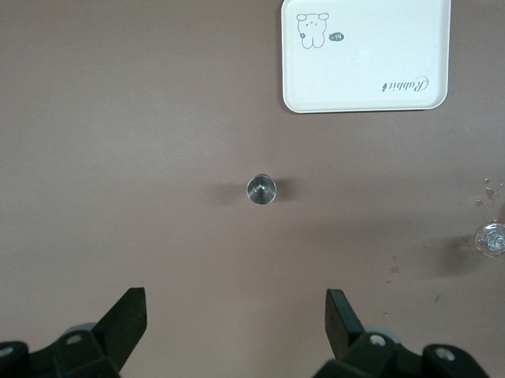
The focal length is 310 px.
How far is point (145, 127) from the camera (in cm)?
60.5
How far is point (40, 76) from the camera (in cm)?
60.0
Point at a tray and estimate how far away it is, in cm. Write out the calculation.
Location: (364, 78)
Endpoints: (282, 56), (448, 56)
Apparent span = 448 - 282 = 166 px
Actual span: about 31.4 cm
Distance = focal length * actual span / apparent span = 310 * 31.4 / 166 = 58.6 cm
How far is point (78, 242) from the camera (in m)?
0.64
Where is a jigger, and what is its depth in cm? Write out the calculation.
Location: (260, 189)
Endpoints: (261, 174), (261, 204)
Apparent span = 204 - 174 = 30 px
Actual span: about 5.9 cm
Distance = focal length * actual span / apparent span = 310 * 5.9 / 30 = 61.0 cm
